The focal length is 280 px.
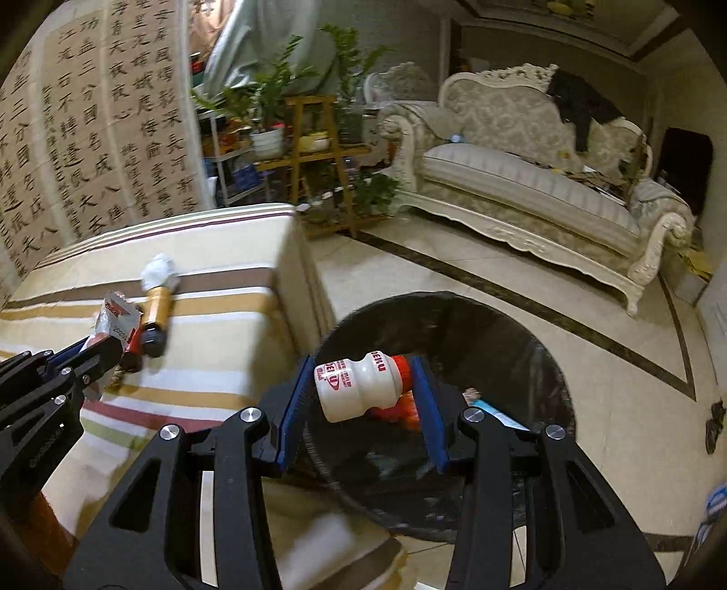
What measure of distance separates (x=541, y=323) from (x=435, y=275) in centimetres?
53.8

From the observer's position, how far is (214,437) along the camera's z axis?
6.7 centimetres

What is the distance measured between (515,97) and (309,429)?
2.14 meters

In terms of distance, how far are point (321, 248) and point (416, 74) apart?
10.367 ft

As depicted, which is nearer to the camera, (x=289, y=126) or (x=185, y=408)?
(x=185, y=408)

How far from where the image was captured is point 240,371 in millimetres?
175

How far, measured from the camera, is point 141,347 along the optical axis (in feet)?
0.56

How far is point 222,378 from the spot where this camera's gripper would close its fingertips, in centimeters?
10.9

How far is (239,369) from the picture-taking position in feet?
0.58

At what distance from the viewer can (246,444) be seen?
0.207 feet

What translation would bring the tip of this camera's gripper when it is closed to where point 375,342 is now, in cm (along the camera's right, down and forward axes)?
(1.4, 2.6, 22.2)

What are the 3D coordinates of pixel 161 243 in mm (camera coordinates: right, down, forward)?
(-292, -71, 320)

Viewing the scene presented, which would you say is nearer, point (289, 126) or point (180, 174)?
point (180, 174)

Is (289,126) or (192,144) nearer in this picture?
(192,144)

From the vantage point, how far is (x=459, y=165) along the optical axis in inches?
50.11

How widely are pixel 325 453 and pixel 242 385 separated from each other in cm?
9.0

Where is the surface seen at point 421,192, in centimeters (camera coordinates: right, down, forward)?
(33.2, -58.0, 152.2)

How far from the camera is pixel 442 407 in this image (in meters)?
0.08

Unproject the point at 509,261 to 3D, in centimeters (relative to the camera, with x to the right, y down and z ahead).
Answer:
(78.0, -16.9, 135.7)

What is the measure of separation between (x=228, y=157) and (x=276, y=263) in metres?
1.25

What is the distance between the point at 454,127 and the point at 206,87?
152.9cm

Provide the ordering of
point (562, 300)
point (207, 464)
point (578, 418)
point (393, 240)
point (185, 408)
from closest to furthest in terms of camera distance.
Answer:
1. point (207, 464)
2. point (185, 408)
3. point (578, 418)
4. point (562, 300)
5. point (393, 240)

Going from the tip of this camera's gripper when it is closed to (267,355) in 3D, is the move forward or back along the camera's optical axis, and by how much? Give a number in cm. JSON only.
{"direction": "forward", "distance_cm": 8.1}

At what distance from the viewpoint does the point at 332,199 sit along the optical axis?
140.3 cm

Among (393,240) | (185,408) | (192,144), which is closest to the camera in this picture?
(185,408)

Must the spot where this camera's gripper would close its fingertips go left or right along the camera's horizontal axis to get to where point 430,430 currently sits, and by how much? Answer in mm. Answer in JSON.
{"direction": "right", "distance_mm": 20}

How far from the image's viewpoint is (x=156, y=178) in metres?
0.80
